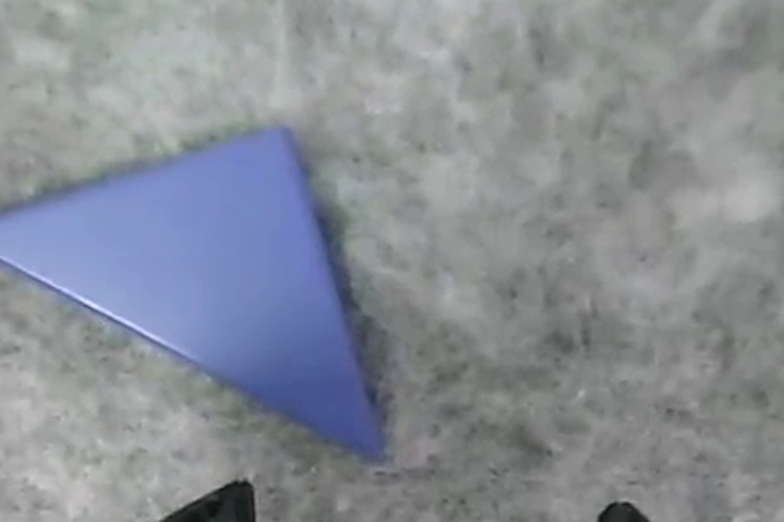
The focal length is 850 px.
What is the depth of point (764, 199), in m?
0.126
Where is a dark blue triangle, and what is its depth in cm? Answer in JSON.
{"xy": [201, 285], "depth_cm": 11.8}
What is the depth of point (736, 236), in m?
0.127
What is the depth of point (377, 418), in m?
0.130
